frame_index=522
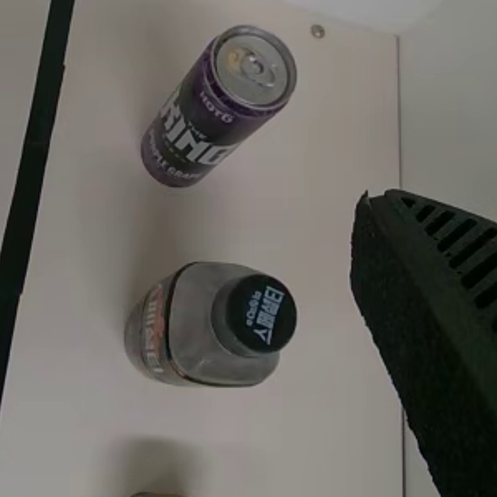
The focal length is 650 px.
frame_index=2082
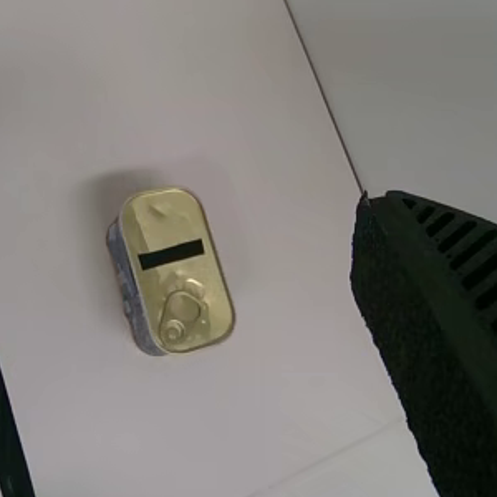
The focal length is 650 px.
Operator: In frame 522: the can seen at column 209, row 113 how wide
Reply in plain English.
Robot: For the can seen at column 209, row 113, the width is 5.4 cm.
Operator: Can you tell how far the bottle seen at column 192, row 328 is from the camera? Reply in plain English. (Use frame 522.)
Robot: The bottle seen at column 192, row 328 sits 33.9 cm from the camera.
